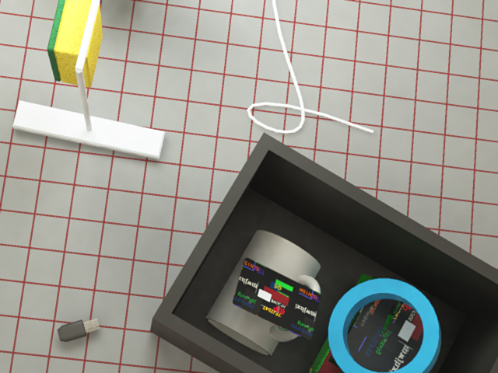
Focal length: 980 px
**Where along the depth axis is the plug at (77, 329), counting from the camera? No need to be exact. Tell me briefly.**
Close to 101 cm.

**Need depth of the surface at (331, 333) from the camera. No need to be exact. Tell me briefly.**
Close to 93 cm.

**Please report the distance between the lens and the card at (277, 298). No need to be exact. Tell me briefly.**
Approximately 94 cm.

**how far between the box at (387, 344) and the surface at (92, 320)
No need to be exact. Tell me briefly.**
Straight line: 30 cm.

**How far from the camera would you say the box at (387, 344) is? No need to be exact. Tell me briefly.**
Its depth is about 96 cm.

